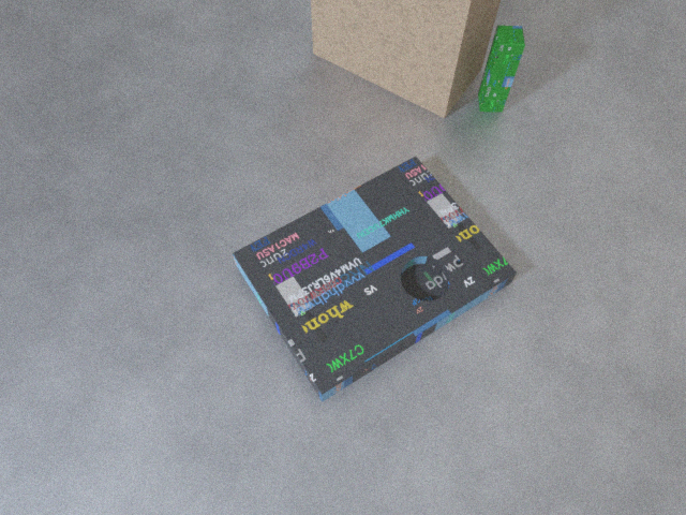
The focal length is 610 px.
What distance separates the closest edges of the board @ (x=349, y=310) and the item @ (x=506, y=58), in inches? 3.4
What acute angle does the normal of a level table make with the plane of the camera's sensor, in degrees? 62
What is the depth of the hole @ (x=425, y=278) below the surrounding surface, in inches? 0.4
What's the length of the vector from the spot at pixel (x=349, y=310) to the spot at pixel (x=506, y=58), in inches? 9.3
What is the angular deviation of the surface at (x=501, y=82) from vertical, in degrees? 0
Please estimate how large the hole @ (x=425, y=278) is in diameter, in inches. 1.4
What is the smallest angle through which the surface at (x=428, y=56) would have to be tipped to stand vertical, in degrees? 0
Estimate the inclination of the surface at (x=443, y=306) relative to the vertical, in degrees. 90
